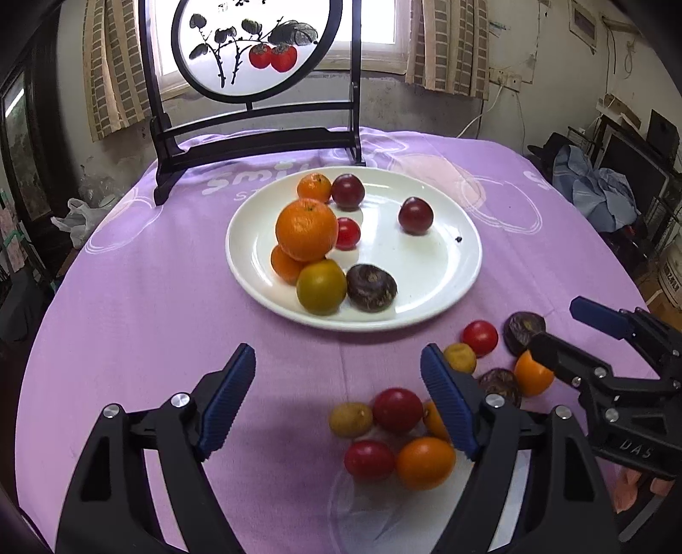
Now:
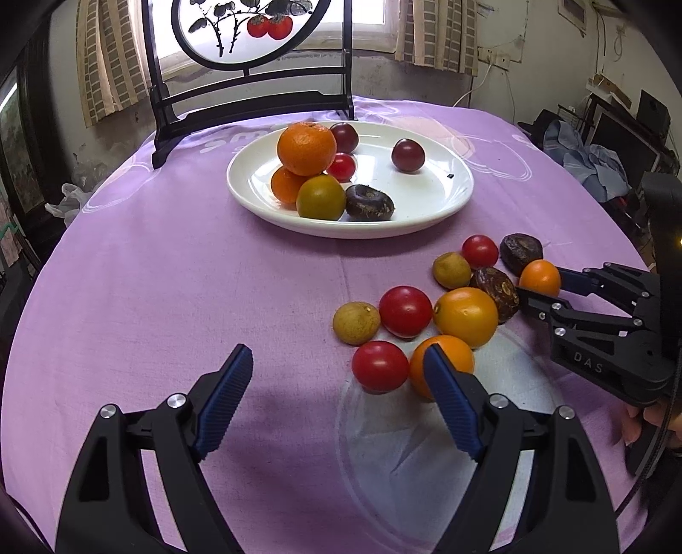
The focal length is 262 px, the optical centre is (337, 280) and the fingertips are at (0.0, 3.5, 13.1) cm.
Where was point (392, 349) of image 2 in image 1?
[381, 445]
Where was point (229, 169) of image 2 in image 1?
[229, 232]
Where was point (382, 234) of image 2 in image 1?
[383, 328]
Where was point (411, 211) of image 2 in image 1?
[414, 290]
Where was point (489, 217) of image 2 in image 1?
[495, 286]
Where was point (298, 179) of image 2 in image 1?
[298, 263]
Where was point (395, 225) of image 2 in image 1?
[396, 322]
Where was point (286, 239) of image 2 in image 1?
[286, 319]
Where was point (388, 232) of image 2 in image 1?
[389, 327]
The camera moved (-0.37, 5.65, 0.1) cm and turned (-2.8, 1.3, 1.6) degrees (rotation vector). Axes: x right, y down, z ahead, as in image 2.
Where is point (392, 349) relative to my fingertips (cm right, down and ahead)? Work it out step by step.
Match in image 1: (381, 445)
Lens distortion: too large to triangulate
Estimated depth ≈ 13.0 cm
Right of the camera = (x - centre x) * depth / focal length = (392 - 337) * 13.0 / 262 = 2.7 cm
Down from the camera = (y - centre y) * depth / focal length = (349 - 280) * 13.0 / 262 = 3.4 cm
Offset = (right, down, depth) - fingertips = (2.7, 3.4, 13.0) - (0.0, 3.5, 13.1) = (2.7, -0.1, -0.1) cm
Between the fingers? maybe
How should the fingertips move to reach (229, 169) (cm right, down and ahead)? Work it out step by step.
Match in image 1: (229, 232)
Lens distortion: too large to triangulate
Estimated depth ≈ 22.9 cm
Right of the camera ≈ -10.7 cm
Down from the camera ≈ -11.1 cm
Offset = (right, down, depth) - fingertips = (-10.7, -11.1, 22.9) - (0.0, 3.5, 13.1) = (-10.7, -14.6, 9.8) cm
Between the fingers? no
